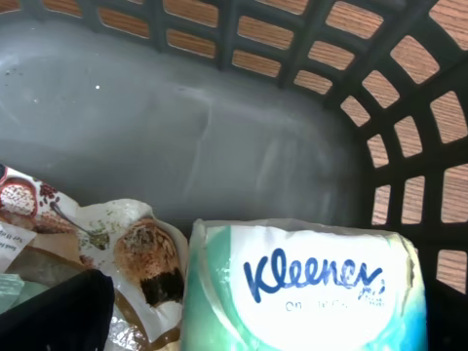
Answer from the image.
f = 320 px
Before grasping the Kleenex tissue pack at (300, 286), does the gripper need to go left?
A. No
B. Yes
A
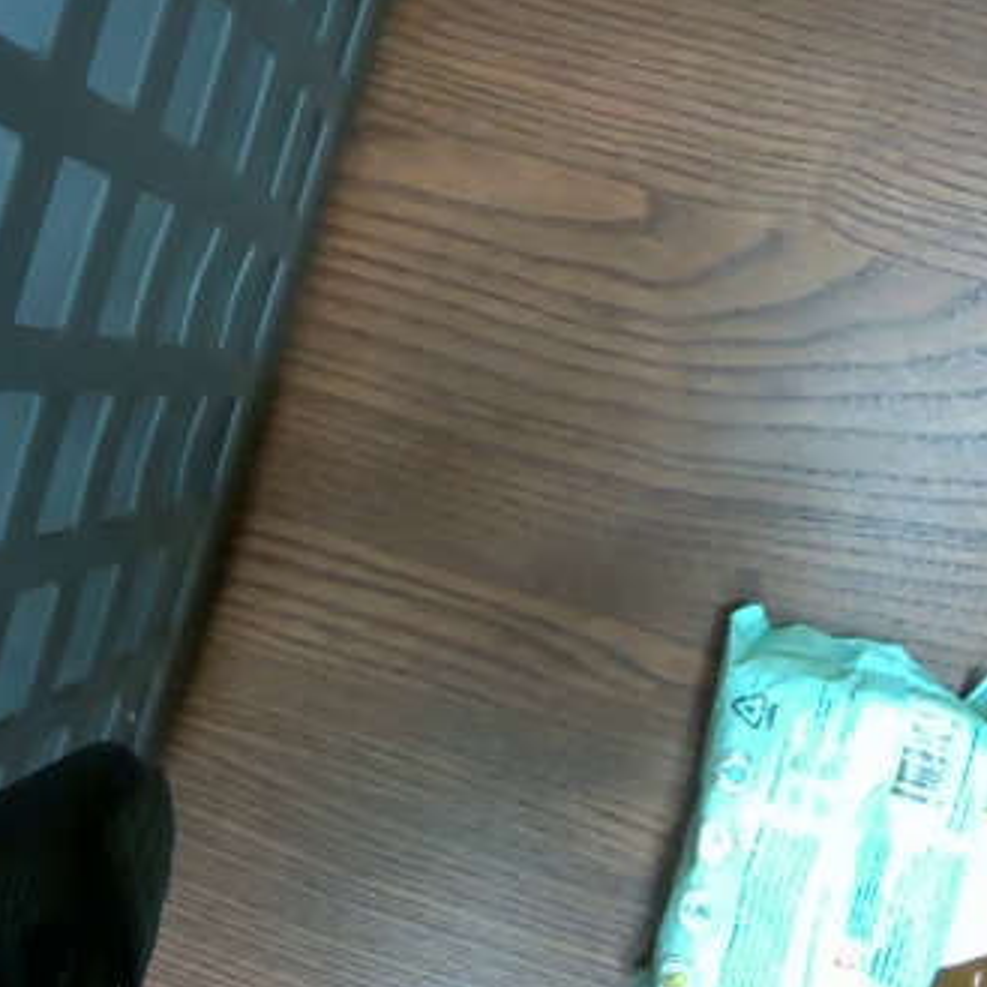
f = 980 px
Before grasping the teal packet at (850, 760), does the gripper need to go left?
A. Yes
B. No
B
